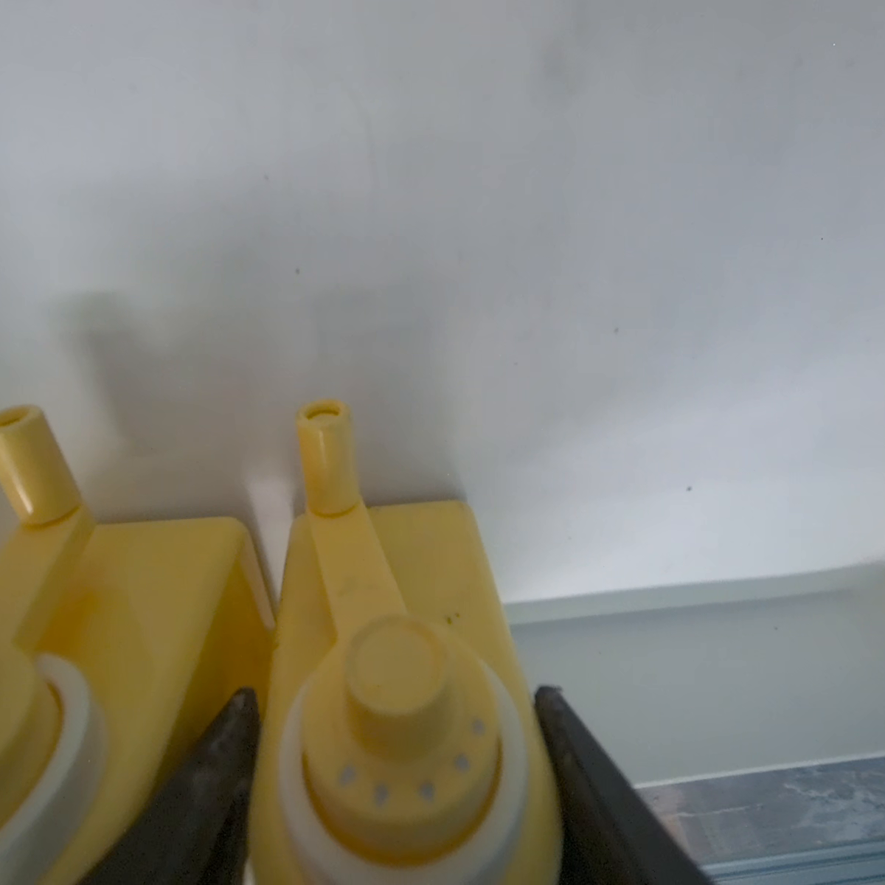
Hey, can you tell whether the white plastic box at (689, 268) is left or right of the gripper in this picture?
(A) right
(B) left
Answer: (A)
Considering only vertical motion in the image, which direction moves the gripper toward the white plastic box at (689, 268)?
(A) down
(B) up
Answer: (B)
